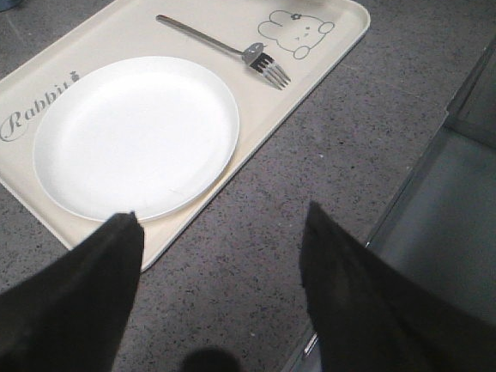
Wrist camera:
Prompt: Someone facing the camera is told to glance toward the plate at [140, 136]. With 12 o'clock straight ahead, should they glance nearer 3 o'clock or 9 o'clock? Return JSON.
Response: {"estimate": "3 o'clock"}

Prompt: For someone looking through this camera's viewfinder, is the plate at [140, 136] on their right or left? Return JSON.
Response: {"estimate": "left"}

